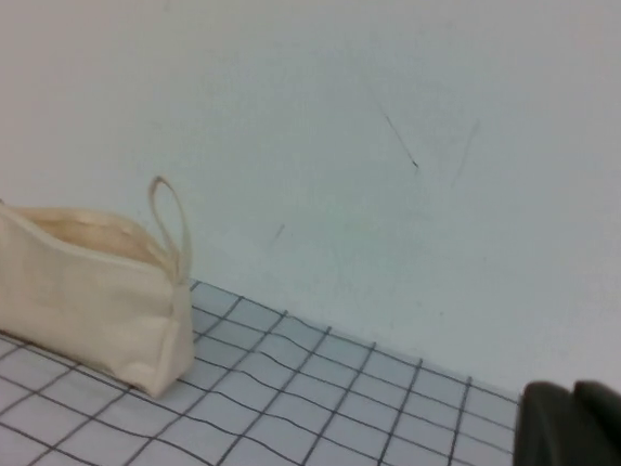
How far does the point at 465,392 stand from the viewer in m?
0.590

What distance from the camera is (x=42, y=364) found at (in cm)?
48.5

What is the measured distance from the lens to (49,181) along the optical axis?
2.317ft

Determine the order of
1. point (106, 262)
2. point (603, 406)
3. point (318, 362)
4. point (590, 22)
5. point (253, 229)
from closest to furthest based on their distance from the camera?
1. point (603, 406)
2. point (106, 262)
3. point (590, 22)
4. point (318, 362)
5. point (253, 229)

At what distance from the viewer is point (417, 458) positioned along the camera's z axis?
487 mm

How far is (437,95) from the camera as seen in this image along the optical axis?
1.841 ft

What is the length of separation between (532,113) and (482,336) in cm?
20.3

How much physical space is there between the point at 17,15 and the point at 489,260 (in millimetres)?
517

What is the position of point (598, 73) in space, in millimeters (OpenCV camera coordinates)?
(223, -124, 519)

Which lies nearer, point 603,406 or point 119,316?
point 603,406

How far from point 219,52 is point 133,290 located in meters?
0.260

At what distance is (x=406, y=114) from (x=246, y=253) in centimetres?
20.8

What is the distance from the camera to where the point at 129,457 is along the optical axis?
419 millimetres

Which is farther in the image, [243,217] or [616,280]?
[243,217]

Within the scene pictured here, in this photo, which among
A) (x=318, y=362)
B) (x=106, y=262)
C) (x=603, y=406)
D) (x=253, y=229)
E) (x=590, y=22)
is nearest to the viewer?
(x=603, y=406)

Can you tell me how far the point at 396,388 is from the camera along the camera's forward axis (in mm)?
568

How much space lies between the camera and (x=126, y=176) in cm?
67.6

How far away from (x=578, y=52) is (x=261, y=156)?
0.926ft

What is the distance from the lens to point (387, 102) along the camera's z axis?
0.575 metres

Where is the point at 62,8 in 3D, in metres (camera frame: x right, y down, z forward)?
(-0.241, -0.218, 0.650)

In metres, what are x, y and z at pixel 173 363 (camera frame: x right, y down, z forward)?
(-0.100, 0.096, 0.481)

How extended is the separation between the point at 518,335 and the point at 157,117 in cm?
39.8

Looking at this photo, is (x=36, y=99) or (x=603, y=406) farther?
(x=36, y=99)
